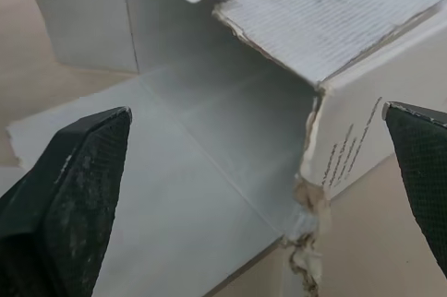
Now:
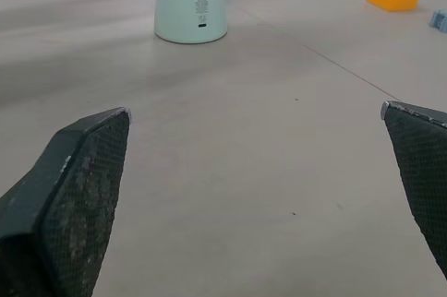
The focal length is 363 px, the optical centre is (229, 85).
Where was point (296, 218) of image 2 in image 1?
[238, 182]
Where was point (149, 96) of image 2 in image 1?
[70, 71]
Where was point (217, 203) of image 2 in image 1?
[155, 179]
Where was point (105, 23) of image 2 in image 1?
out of view
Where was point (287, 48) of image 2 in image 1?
hidden
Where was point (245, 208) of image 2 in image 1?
[185, 181]
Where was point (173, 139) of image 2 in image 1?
hidden
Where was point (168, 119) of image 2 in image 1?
[94, 94]
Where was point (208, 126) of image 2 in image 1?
[139, 97]
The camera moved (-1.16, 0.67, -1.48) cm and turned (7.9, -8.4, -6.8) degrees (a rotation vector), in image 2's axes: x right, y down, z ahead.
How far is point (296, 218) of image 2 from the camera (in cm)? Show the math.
Match in image 1: (238, 182)
Lens distortion: small
Without the rotation = (238, 182) rotated by (-7.9, 8.4, 6.8) degrees = (278, 243)
Shift in y = 243 - 218 = 25 px
Pixels from centre = 243 - 85 = 158 px
Depth = (focal length · move down - pixels from centre · move ahead) / shift = (363 · 0.67 - 158 · (-1.48)) / 25 = (243.21 - (-233.84)) / 25 = 477.05 / 25 = 19.1 cm
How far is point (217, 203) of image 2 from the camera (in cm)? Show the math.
Match in image 1: (155, 179)
Lens distortion: small
Without the rotation = (155, 179) rotated by (-7.9, 8.4, 6.8) degrees = (193, 225)
Shift in x = 193 - 217 = -24 px
Pixels from centre = 193 - 229 = -36 px
Depth = (focal length · move right - pixels from centre · move ahead) / shift = (363 · (-1.16) - (-36) · (-1.48)) / (-24) = (-421.08 - 53.28) / (-24) = -474.36 / (-24) = 19.8 cm
